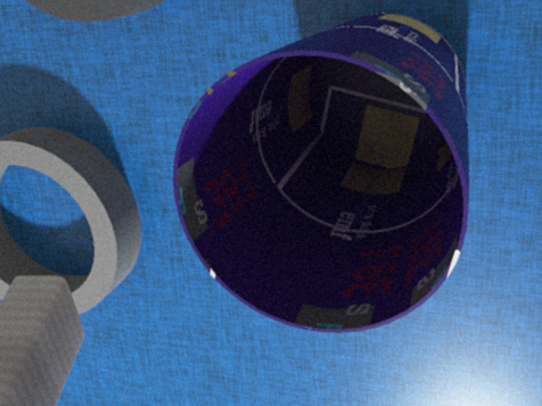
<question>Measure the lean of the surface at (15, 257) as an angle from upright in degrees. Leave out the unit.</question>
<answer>0</answer>
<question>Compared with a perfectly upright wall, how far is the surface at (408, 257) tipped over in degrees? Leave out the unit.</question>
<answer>2</answer>
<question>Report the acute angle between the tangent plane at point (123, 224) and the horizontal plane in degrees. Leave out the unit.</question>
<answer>90</answer>
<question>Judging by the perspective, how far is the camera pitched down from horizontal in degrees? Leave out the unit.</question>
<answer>60</answer>
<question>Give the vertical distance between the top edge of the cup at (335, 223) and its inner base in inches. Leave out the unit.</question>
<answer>4.7</answer>
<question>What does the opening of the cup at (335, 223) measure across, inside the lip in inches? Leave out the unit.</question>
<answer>3.0</answer>
